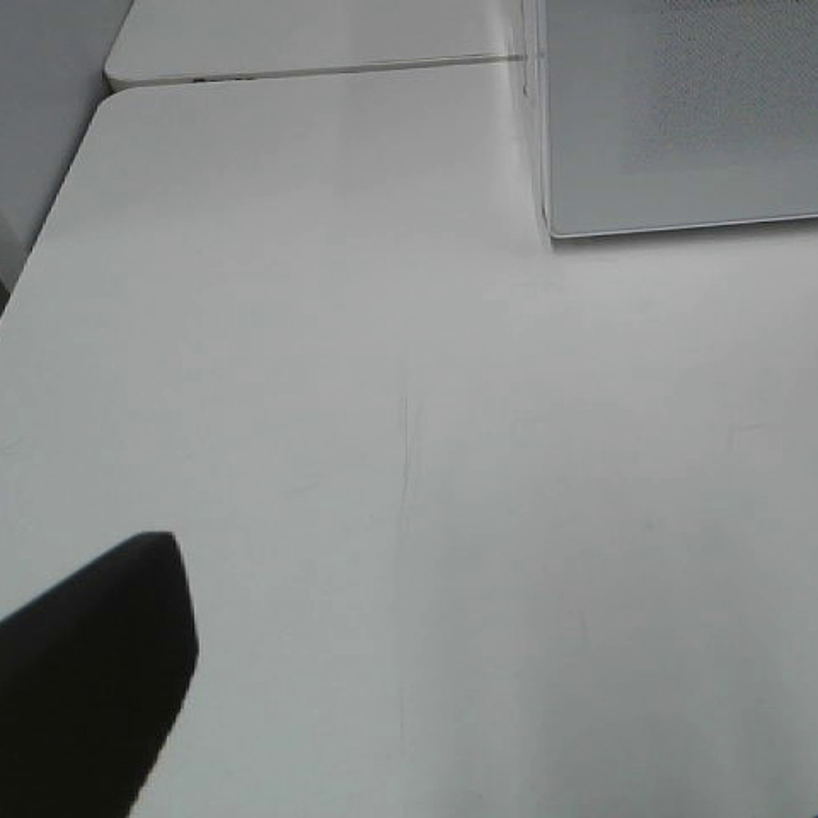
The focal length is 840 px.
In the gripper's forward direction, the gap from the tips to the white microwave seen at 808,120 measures 0.41m.
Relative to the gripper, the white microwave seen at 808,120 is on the right.
